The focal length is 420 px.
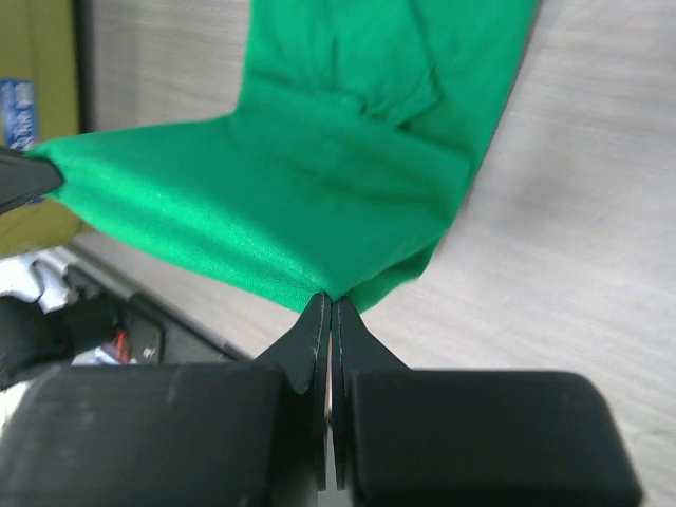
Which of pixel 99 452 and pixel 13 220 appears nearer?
pixel 99 452

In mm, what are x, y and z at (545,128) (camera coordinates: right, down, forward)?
(120, -73, 239)

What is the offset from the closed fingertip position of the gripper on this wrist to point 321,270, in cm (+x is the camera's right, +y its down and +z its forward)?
(-0.4, -1.2, -0.1)

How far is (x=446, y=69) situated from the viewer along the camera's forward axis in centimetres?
25.3

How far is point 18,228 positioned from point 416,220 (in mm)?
416

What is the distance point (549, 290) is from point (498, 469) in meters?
0.257

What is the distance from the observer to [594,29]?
218mm

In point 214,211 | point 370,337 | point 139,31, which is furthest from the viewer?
point 139,31

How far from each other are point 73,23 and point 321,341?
52.5 cm

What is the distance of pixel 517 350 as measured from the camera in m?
0.275

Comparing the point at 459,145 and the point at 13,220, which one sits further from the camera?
the point at 13,220

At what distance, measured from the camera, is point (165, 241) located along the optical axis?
19.2 centimetres

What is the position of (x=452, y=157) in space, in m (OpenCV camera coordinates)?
(0.071, -0.059, 0.258)

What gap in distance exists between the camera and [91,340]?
477 mm

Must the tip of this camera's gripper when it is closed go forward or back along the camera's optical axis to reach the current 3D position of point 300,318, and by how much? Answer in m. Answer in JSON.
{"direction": "back", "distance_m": 0.034}

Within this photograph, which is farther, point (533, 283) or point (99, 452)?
point (533, 283)

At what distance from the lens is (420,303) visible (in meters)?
0.304

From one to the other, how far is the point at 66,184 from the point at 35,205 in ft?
0.842

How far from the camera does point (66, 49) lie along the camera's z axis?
412 mm

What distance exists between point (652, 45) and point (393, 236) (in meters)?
0.162

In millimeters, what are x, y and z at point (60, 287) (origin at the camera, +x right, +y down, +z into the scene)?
(-397, 50, 583)

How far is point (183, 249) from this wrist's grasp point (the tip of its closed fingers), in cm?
8.1

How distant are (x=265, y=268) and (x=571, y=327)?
199mm

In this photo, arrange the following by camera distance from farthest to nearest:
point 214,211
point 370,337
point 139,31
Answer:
point 139,31 > point 214,211 > point 370,337

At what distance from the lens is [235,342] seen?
42.0 centimetres

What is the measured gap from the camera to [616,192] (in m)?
0.228

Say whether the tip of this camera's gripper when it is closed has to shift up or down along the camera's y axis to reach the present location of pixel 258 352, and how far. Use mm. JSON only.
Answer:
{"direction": "down", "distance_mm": 79}
